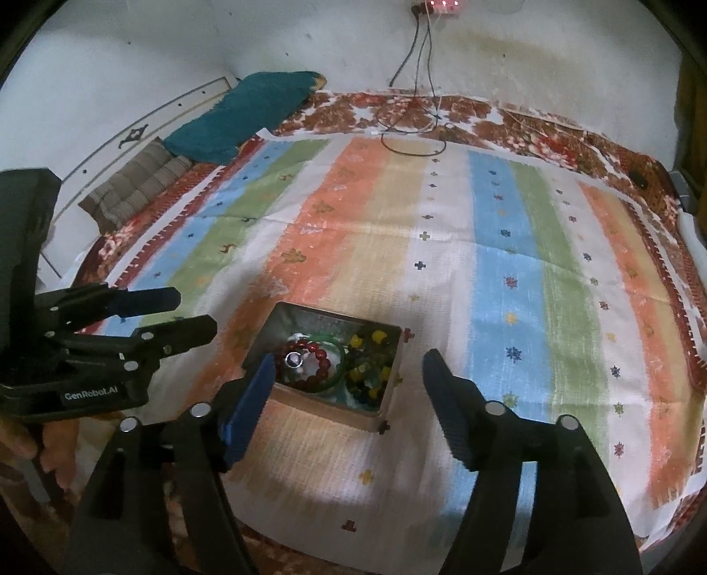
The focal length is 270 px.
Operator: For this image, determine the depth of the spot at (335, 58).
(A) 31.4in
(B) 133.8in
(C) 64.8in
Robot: (A)
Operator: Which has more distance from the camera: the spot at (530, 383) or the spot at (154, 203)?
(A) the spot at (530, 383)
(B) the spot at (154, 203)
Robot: (B)
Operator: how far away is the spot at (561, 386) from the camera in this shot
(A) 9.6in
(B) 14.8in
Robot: (A)
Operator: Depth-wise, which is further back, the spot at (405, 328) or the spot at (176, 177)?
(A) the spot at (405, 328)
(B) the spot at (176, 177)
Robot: (B)
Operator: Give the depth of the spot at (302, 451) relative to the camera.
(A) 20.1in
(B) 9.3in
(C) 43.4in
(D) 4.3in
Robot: (B)
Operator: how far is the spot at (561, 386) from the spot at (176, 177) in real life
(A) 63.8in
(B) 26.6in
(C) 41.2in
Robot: (C)
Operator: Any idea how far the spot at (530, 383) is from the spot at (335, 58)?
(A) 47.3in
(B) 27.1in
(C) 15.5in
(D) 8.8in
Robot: (A)
